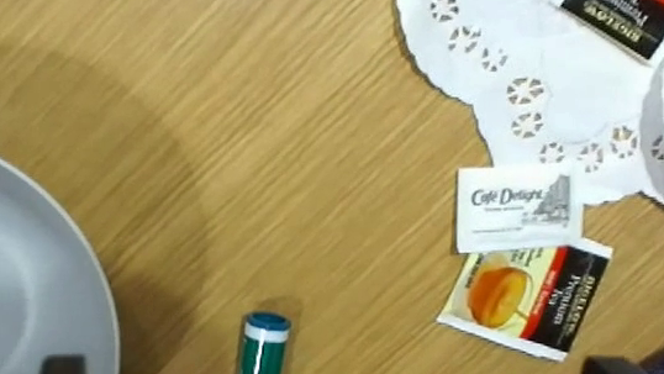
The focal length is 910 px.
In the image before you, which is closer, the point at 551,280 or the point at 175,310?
the point at 175,310

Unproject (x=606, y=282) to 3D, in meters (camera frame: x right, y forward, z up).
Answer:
(0.122, 0.441, -0.045)

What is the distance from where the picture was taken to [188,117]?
15.04 inches

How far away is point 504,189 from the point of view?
0.419 metres

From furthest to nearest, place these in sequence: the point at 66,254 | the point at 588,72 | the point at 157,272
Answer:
the point at 588,72
the point at 157,272
the point at 66,254

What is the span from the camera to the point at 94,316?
33.2 cm

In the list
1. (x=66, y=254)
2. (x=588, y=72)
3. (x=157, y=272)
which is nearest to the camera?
(x=66, y=254)

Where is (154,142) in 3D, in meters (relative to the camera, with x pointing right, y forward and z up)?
(-0.074, 0.380, 0.019)

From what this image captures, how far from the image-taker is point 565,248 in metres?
0.431

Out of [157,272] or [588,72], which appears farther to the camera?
[588,72]

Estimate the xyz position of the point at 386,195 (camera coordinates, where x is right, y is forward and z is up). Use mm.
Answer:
(23, 408, -4)

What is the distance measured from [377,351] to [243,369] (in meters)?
0.064

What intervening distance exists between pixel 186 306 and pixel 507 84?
167 mm

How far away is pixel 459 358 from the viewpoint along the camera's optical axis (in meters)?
0.430

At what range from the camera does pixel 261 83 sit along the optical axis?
0.388m

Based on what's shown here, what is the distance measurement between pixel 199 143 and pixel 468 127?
0.117m

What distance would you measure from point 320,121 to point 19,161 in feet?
0.422

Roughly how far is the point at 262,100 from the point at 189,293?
8.9 centimetres

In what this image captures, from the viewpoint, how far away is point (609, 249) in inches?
17.29

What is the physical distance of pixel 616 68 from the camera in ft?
1.395

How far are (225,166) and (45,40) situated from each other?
9.1 centimetres

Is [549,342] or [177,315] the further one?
[549,342]

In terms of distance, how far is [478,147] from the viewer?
16.40 inches
